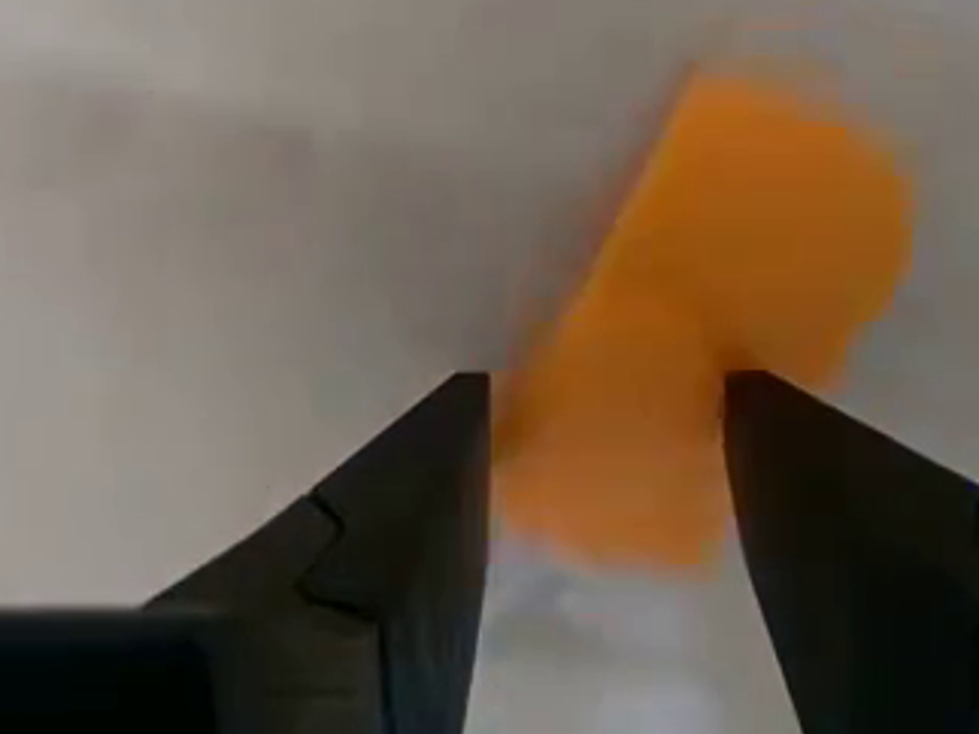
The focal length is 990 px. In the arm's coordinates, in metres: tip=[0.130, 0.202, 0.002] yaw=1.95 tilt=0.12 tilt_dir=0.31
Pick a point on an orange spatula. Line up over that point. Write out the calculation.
Orange spatula: pixel (753, 256)
Spot straight below the gripper: (601, 377)
Error right in the picture ~ 0.017 m
Error up in the picture ~ 0.016 m
Picture right, in the arm's axes = (cos(yaw), sin(yaw)) = (cos(1.95), sin(1.95)) = (-0.370, 0.929)
Picture up, in the arm's axes = (-sin(yaw), cos(yaw)) = (-0.929, -0.370)
Move = error right * picture right + error up * picture up = 0.017 * (-0.370, 0.929) + 0.016 * (-0.929, -0.370) = (-0.021, 0.010) m
Goal = tip + move = (0.130, 0.202) + (-0.021, 0.010) = (0.109, 0.212) m
Length of the move = sqrt((-0.021)**2 + 0.010**2) = 0.023 m
Lined up already (within 0.02 m)? 0.023 >= 0.02, so no
